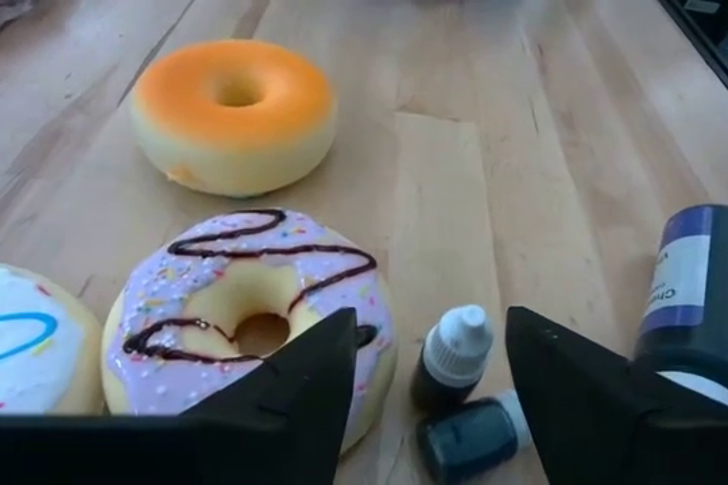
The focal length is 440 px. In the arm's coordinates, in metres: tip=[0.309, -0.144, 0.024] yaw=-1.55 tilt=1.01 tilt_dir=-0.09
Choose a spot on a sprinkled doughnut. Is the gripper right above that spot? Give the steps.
Sprinkled doughnut: at (251, 319)
Spot straight below the gripper: (431, 329)
Offset right in the image: about -0.051 m
Offset up in the image: about 0.014 m
Image right, in the arm's axes = (cos(yaw), sin(yaw)) = (cos(-1.55), sin(-1.55)) = (0.021, -1.000)
Image up, in the arm's axes = (-sin(yaw), cos(yaw)) = (1.000, 0.021)
Move = offset right * image right + offset up * image up = -0.051 * (0.021, -1.000) + 0.014 * (1.000, 0.021) = (0.013, 0.051) m
Goal = tip + move = (0.309, -0.144) + (0.013, 0.051) = (0.322, -0.093) m
Length of the move = sqrt(0.013^2 + 0.051^2) = 0.053 m
Lined up (within 0.02 m)? 0.053 >= 0.02, so no
